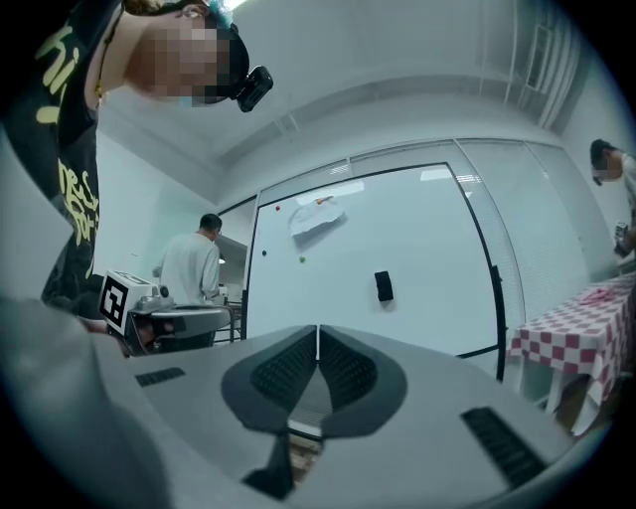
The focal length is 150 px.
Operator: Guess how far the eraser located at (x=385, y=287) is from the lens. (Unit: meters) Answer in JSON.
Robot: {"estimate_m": 0.49}
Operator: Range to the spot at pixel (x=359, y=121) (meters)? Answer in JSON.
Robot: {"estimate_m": 1.61}
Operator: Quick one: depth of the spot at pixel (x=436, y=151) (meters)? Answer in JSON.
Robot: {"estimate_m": 1.08}
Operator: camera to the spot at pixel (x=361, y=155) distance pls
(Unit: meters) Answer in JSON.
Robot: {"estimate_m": 1.37}
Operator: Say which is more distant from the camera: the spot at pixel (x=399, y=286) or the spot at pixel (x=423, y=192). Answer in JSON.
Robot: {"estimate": "spot at pixel (x=423, y=192)"}
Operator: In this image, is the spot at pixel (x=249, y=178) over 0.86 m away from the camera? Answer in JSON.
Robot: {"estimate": true}
